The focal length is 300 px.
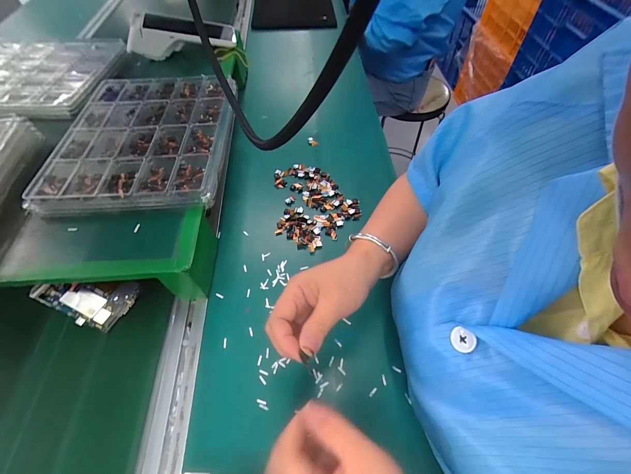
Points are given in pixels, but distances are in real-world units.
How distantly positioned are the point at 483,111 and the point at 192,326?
41.4cm

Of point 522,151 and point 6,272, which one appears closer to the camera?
point 522,151

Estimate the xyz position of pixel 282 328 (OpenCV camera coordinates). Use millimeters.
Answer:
(-29, 79, 257)

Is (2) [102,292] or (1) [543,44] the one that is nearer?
(2) [102,292]

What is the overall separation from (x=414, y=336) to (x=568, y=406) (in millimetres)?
112

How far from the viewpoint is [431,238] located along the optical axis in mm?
261

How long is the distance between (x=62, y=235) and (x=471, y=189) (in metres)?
0.447

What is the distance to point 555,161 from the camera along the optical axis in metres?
0.199

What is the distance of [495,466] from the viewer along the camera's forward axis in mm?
184

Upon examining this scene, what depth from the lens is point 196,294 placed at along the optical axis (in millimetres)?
395

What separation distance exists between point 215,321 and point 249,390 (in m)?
0.096

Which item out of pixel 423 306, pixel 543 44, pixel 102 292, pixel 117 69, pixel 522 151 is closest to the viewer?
pixel 522 151

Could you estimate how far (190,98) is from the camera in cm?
48.7

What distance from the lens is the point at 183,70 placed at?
0.668 metres

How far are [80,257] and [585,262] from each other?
0.450 metres

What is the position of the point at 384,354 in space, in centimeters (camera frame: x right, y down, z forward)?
(8.2, 14.1, 35.7)

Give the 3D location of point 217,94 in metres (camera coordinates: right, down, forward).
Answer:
(-0.164, -0.238, 0.500)

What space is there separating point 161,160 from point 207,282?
0.582 ft

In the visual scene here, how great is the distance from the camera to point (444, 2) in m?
0.699

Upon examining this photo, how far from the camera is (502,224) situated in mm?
222

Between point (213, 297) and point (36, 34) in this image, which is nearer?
point (213, 297)

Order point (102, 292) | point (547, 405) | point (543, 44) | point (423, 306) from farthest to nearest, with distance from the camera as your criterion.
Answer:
point (543, 44) → point (102, 292) → point (423, 306) → point (547, 405)

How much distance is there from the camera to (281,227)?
0.460m
